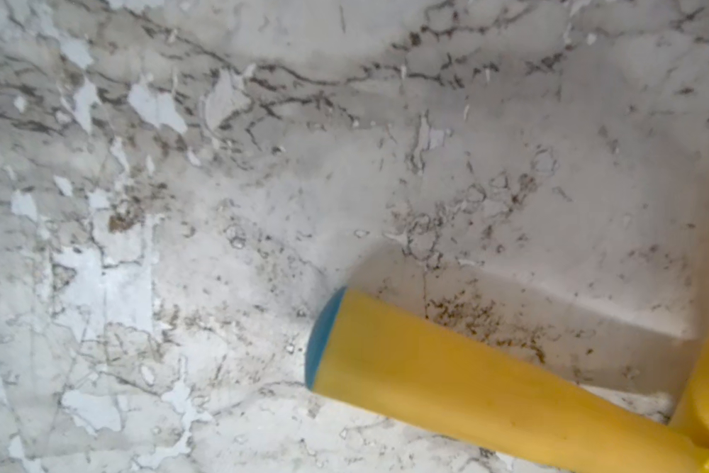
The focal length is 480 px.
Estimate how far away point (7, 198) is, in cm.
11.1
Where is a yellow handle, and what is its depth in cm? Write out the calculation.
Pixel: (393, 364)
Edge pixels: (490, 448), (520, 361)
Size in the image = √((520 - 490)² + (448 - 361)²) = 92 px
Physical size ≈ 2.1 cm
Distance from the camera = focal length · physical size / size in the image = 480 · 2.1 / 92 = 11.0 cm
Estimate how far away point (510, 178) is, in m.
0.121
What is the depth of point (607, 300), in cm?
13.7
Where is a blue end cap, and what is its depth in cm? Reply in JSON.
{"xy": [322, 329], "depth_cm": 10.9}
